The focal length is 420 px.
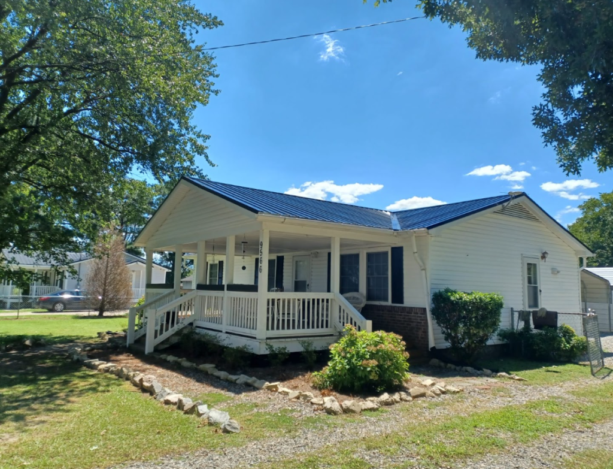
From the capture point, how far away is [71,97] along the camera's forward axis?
41.8ft

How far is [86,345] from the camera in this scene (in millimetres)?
12141

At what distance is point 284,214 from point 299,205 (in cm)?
218

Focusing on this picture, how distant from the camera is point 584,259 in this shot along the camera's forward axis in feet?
56.3

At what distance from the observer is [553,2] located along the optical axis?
4.24 metres

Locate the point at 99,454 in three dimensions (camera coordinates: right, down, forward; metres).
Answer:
(-2.09, 2.23, 4.27)

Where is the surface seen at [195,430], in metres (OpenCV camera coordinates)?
(-1.30, 2.30, 4.93)

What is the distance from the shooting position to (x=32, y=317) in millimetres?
21516

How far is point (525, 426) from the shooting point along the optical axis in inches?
207

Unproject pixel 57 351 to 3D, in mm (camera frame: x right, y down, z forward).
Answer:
(-6594, 3110, 11164)

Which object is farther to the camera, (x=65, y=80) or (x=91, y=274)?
(x=91, y=274)

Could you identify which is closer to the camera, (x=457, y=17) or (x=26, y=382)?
(x=457, y=17)

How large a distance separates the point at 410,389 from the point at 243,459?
3.56 meters

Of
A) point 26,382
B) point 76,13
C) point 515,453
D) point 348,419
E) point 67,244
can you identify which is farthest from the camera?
point 67,244

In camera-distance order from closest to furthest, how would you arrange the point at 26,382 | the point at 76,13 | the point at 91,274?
1. the point at 26,382
2. the point at 76,13
3. the point at 91,274

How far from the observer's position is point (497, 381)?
807 centimetres

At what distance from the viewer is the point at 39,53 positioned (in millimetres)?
10922

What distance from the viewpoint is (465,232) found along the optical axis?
11219 mm

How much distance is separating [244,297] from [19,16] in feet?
26.6

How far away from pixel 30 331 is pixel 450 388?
15.3m

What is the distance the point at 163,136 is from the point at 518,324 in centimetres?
1251

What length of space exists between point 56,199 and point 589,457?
14839 mm

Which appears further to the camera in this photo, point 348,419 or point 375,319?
point 375,319
